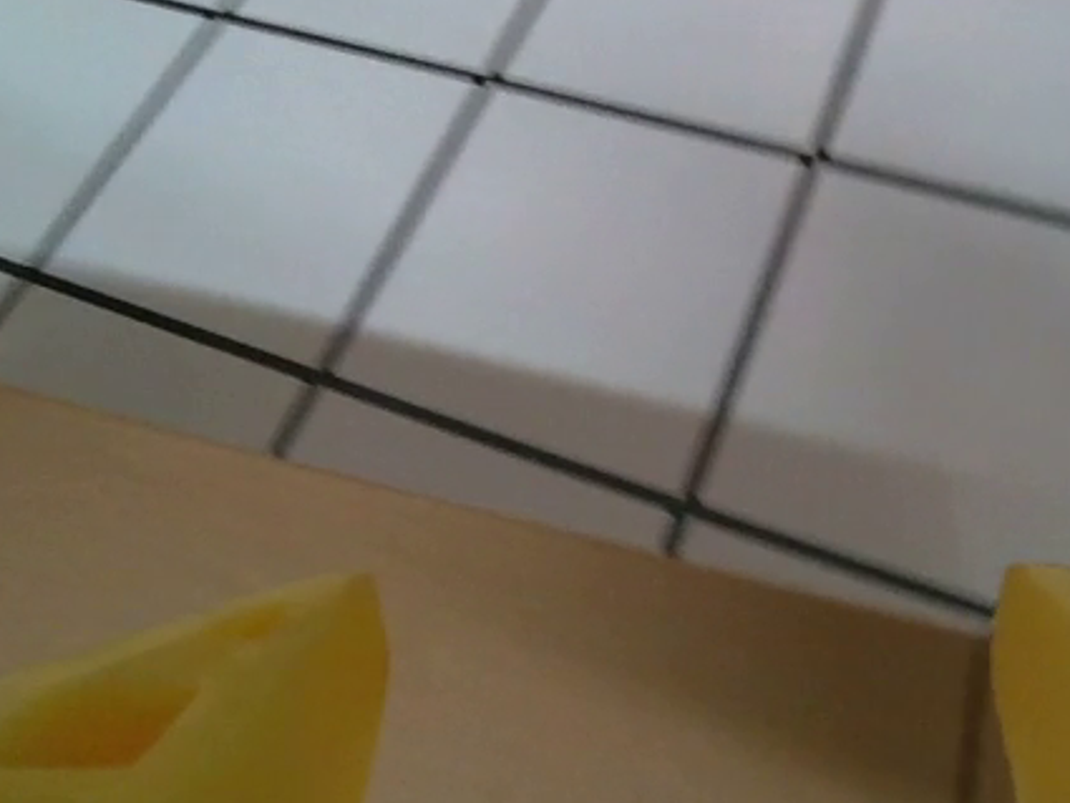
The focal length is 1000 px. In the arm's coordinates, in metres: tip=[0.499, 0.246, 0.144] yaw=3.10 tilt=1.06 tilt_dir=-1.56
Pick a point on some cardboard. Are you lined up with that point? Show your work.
Cardboard: at (592, 693)
Going straight down, the gripper lands at: (733, 738)
Offset right in the picture ≈ -0.022 m
Offset up in the picture ≈ 0.007 m
Picture right, in the arm's axes = (cos(yaw), sin(yaw)) = (cos(3.10), sin(3.10)) = (-0.999, 0.042)
Picture up, in the arm's axes = (-sin(yaw), cos(yaw)) = (-0.042, -0.999)
Move = offset right * picture right + offset up * picture up = -0.022 * (-0.999, 0.042) + 0.007 * (-0.042, -0.999) = (0.022, -0.008) m
New position = tip + move = (0.499, 0.246) + (0.022, -0.008) = (0.521, 0.238) m
Length of the move = sqrt(0.022^2 + (-0.008)^2) = 0.023 m
Lined up (within 0.02 m)? 0.023 >= 0.02, so no
